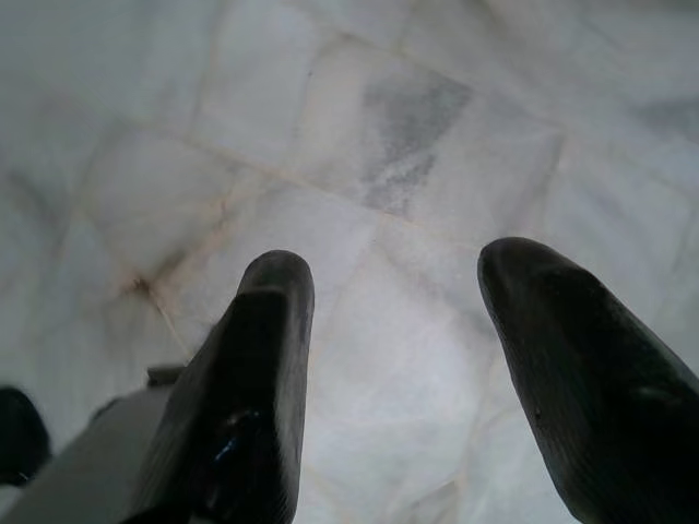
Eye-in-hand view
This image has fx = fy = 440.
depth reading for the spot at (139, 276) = 63.1 centimetres
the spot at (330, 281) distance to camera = 67.2 centimetres
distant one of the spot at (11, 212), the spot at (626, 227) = the spot at (626, 227)
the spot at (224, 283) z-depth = 64.9 centimetres
